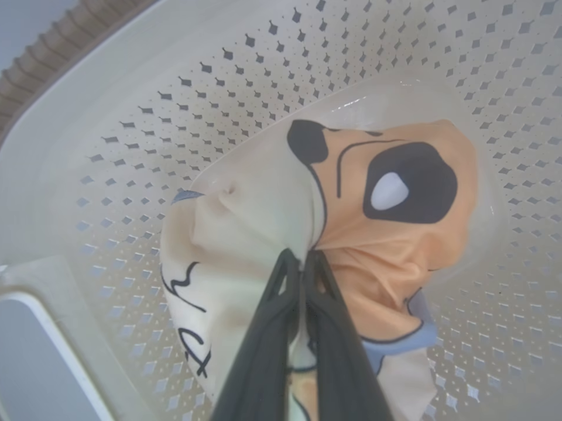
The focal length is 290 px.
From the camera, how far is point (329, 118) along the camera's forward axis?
19.9cm

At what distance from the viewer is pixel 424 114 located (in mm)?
185

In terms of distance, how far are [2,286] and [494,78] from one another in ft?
0.841

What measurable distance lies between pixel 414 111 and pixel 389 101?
1.8 cm

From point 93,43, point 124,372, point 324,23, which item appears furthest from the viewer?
point 124,372

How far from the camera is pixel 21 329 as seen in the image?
5.09 inches

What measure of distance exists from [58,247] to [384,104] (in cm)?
20.6

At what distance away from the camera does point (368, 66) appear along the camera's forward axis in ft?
0.570

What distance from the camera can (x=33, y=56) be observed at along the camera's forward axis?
87mm

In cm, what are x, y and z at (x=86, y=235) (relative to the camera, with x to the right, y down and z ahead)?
(-10.4, 1.3, 16.3)

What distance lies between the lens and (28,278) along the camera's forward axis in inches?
5.36

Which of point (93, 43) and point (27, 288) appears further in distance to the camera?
point (27, 288)

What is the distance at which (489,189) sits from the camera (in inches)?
7.28

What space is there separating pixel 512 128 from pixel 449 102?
0.134ft

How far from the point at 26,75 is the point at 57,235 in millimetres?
85

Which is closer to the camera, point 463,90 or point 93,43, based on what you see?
point 93,43

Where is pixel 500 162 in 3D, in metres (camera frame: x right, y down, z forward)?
(0.142, -0.031, 0.171)

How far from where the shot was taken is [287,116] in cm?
20.2

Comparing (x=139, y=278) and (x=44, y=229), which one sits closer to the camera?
(x=44, y=229)

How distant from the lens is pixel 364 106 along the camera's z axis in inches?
7.56

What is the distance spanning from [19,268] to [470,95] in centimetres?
25.1

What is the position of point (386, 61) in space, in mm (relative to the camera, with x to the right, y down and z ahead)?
(66, -94, 172)

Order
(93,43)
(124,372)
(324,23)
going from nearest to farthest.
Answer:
1. (93,43)
2. (324,23)
3. (124,372)
